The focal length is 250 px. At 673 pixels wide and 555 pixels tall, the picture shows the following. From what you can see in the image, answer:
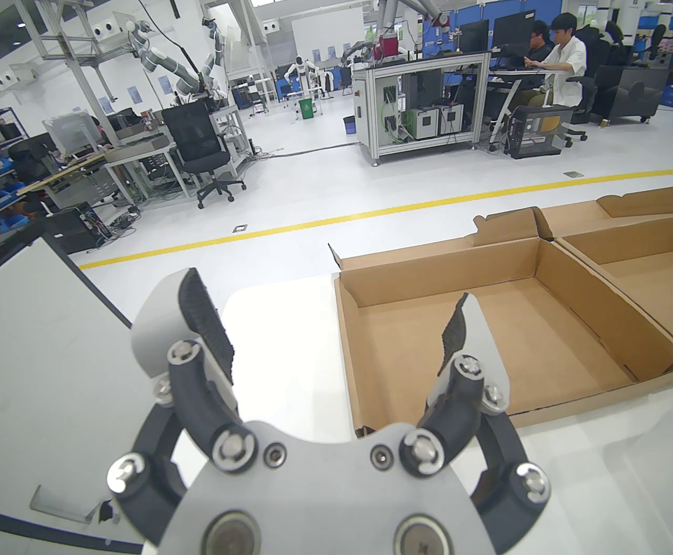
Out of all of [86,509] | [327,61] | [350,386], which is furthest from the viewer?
[327,61]

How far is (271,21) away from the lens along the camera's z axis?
5081 mm

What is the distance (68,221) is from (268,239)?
7.414 feet

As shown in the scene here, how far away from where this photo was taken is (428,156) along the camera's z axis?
2931mm

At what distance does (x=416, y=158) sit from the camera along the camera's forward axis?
115.62 inches

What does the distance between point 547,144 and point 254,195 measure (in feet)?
10.509

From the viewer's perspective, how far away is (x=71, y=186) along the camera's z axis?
2.582 metres

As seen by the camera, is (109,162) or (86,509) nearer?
(86,509)

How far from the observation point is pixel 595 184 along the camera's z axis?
2.013m

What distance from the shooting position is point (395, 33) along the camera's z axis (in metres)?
2.536

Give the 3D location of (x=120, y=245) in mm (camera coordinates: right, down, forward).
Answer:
(-2257, -335, 2470)

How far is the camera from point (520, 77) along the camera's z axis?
2.606m

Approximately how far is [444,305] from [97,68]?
218.70 inches

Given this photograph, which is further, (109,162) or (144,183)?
(144,183)

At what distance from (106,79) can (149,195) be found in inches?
77.04

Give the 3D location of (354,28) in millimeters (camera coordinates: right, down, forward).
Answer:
(377, -5096, 4933)

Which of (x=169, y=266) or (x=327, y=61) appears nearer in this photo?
(x=169, y=266)

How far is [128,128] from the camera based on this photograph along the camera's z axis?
10.811 ft

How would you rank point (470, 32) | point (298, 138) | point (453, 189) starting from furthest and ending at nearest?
point (298, 138)
point (470, 32)
point (453, 189)

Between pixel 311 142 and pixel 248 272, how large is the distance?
3.252 metres

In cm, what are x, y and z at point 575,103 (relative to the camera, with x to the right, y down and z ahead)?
(249.4, -181.6, 245.8)

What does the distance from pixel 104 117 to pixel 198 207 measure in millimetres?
2080

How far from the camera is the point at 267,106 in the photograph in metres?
6.140
